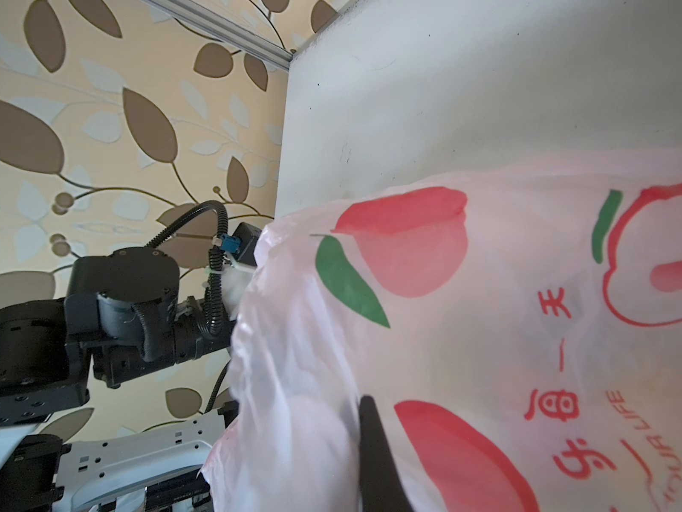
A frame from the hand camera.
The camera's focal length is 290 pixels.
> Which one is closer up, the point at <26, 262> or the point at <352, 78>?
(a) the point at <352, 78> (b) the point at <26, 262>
(a) the point at <352, 78>
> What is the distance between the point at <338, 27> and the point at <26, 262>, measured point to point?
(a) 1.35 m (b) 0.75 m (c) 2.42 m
(b) 0.75 m
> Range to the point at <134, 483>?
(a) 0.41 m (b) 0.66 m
(a) 0.41 m
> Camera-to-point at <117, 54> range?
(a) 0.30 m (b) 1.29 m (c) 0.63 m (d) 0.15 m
(c) 0.63 m
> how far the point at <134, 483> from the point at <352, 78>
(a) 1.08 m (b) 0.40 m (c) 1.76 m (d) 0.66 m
(d) 0.66 m
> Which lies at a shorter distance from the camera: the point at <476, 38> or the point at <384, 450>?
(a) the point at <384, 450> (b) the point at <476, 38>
(a) the point at <384, 450>
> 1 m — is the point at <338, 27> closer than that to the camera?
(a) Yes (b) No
(a) Yes
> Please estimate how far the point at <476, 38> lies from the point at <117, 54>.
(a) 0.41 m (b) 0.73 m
(b) 0.73 m
